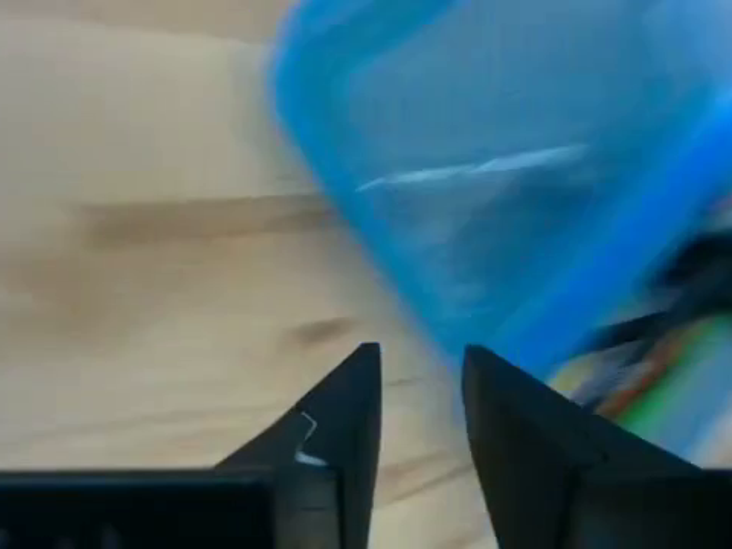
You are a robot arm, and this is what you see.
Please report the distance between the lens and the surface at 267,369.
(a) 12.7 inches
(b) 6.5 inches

b

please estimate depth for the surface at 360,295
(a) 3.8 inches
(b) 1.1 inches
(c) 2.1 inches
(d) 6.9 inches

d

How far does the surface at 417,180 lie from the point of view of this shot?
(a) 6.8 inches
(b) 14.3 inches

a

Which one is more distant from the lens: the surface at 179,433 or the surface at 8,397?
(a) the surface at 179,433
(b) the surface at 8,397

a

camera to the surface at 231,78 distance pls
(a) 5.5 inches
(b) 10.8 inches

a

